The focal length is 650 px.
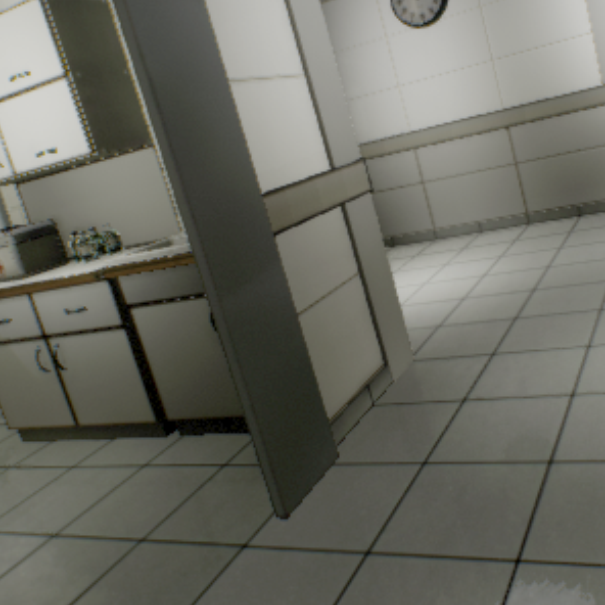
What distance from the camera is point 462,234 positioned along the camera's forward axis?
21.2ft

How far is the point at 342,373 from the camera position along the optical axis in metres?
3.09

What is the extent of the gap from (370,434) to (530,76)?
4.12 meters

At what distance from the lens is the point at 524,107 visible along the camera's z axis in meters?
5.65

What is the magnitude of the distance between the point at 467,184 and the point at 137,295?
3909 mm

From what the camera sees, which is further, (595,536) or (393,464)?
(393,464)

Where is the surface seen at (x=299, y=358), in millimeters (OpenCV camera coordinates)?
(8, 212, 2708)

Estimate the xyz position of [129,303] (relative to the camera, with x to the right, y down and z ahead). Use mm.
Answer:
(-818, -18, 3468)

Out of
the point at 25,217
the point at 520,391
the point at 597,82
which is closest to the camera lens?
the point at 520,391

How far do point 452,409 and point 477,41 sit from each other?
4150 mm

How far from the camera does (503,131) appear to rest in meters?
5.88

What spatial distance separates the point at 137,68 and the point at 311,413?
145 centimetres

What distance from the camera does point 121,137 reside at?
3.62 meters

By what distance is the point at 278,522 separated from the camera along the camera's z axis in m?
2.56

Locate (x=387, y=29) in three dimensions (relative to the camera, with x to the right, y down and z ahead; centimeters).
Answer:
(84, -269, 614)

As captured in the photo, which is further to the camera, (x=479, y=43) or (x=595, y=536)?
(x=479, y=43)

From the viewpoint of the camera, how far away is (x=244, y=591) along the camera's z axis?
2.25m

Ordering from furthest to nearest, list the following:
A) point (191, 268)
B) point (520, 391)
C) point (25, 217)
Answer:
point (25, 217) → point (191, 268) → point (520, 391)

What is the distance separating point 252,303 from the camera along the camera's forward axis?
2506mm

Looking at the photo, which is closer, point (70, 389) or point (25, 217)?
point (70, 389)

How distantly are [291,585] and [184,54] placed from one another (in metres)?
1.80

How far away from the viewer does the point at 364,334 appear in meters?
3.29

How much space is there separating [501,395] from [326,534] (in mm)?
1025
